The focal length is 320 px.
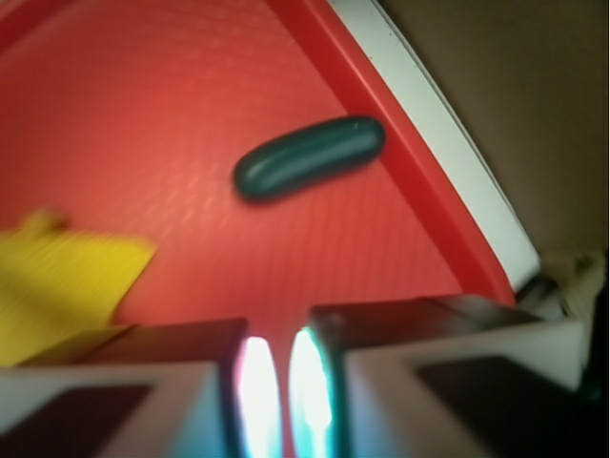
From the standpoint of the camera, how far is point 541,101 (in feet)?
0.45

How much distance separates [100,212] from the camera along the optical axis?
0.14 m

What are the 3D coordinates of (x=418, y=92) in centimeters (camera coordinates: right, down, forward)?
(7.3, -8.0, 17.4)

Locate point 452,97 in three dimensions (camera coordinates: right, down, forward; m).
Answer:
(0.093, -0.077, 0.174)

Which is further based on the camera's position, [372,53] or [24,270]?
[372,53]

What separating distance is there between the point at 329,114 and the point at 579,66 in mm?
111

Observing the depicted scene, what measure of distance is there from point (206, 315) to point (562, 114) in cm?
19.0

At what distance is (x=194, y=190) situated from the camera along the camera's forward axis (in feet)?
0.49

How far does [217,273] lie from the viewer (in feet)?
0.49

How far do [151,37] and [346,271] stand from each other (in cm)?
15.0

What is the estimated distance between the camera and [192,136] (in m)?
0.15

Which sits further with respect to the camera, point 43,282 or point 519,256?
point 519,256

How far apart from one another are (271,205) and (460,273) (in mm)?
110

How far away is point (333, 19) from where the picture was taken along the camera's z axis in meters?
0.14

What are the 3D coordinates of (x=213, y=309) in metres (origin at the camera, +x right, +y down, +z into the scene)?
(-0.036, 0.036, 0.150)

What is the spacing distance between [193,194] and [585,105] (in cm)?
17.9

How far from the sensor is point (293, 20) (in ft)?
0.50

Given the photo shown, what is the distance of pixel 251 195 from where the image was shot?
141 millimetres

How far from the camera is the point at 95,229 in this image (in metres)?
0.14

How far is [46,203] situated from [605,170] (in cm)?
25.6

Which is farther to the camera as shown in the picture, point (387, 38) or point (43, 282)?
point (387, 38)
